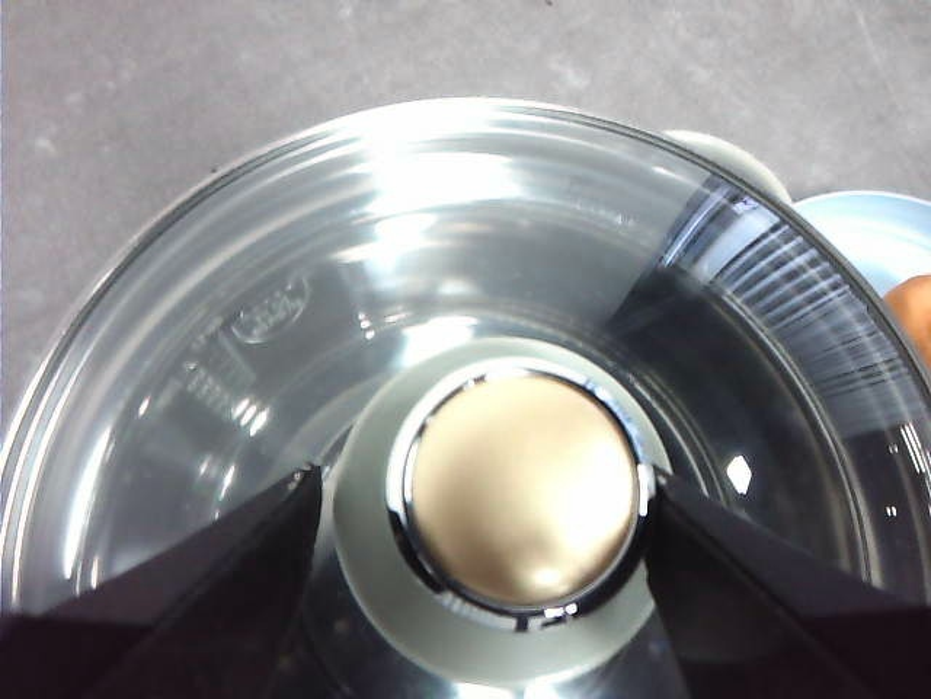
| distance, fingertips to the pale-green knob at pixel (514, 495) | 2.8 centimetres |
